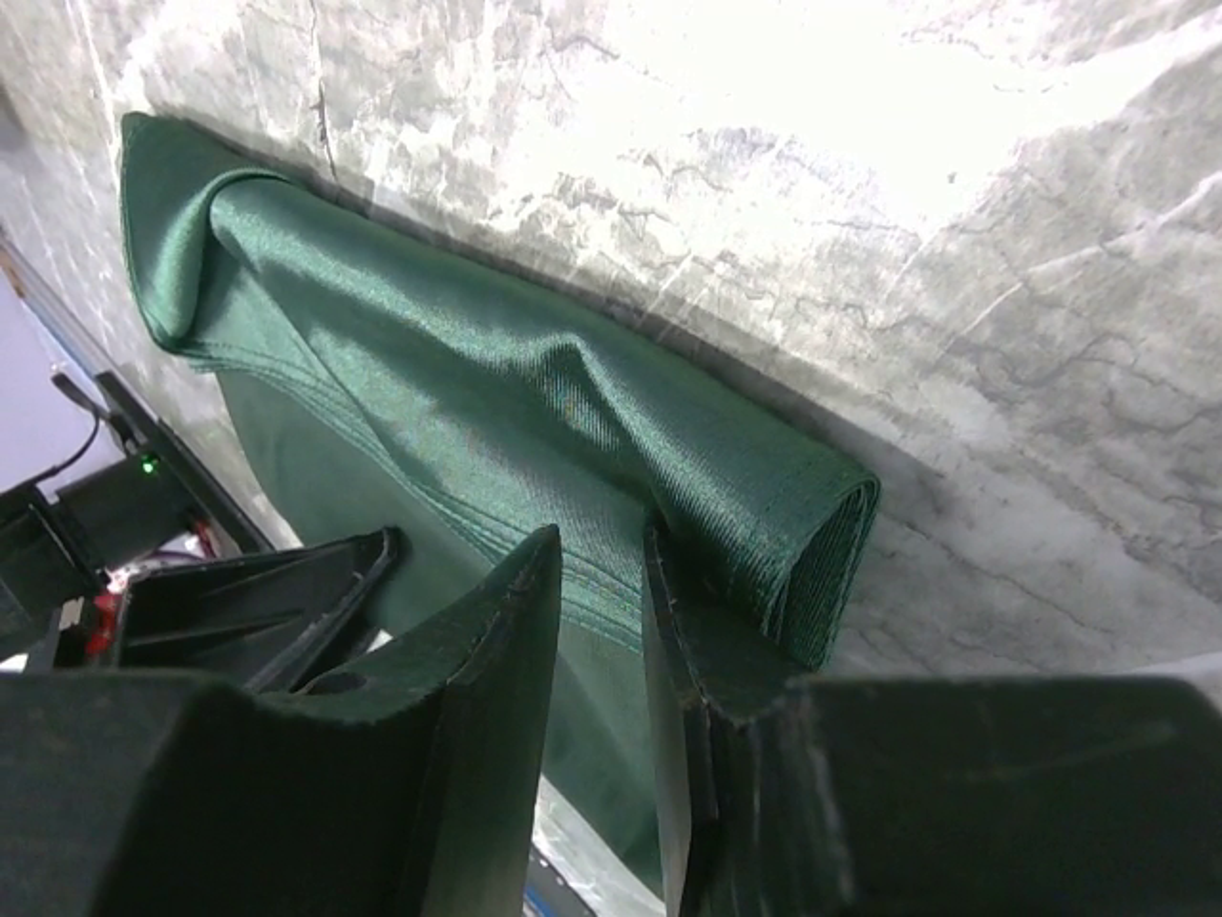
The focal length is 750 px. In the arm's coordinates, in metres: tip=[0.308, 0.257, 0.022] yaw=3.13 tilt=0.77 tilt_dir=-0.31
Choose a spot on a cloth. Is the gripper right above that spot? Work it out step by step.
Cloth: pixel (417, 390)
Going straight down, the gripper lands at: (599, 547)
Error right in the picture ≈ -0.055 m
Error up in the picture ≈ 0.014 m
Picture right, in the arm's axes = (cos(yaw), sin(yaw)) = (cos(3.13), sin(3.13)) = (-1.000, 0.012)
Picture up, in the arm's axes = (-sin(yaw), cos(yaw)) = (-0.012, -1.000)
Move = error right × picture right + error up × picture up = -0.055 × (-1.000, 0.012) + 0.014 × (-0.012, -1.000) = (0.055, -0.015) m
Target = tip + move = (0.308, 0.257) + (0.055, -0.015) = (0.363, 0.242) m
Length of the move = √(0.055² + (-0.015)²) = 0.057 m
Lined up (within 0.02 m)? 0.057 ≥ 0.02, so no
